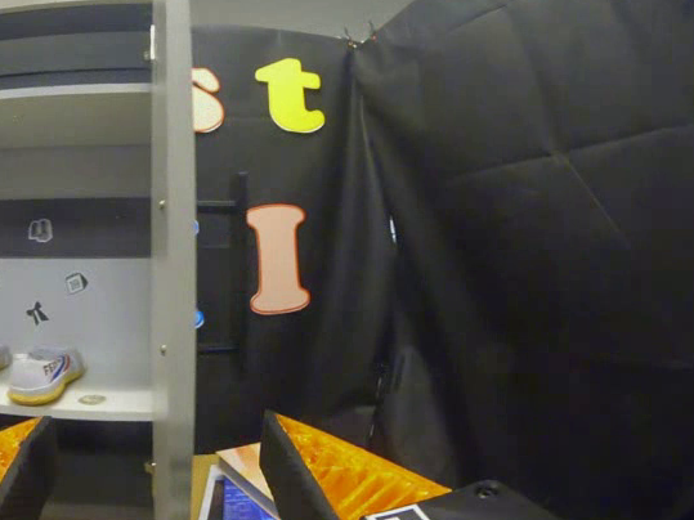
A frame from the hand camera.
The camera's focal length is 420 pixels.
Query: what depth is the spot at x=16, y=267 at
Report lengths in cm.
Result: Roughly 53.9 cm from the viewpoint.
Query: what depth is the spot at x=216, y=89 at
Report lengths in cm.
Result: Roughly 110.0 cm from the viewpoint.
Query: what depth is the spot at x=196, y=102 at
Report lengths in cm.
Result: Roughly 106.6 cm from the viewpoint.
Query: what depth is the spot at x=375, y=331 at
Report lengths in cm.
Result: Roughly 121.3 cm from the viewpoint.
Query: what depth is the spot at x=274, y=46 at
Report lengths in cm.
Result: Roughly 120.7 cm from the viewpoint.
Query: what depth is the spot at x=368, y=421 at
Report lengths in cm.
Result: Roughly 120.3 cm from the viewpoint.
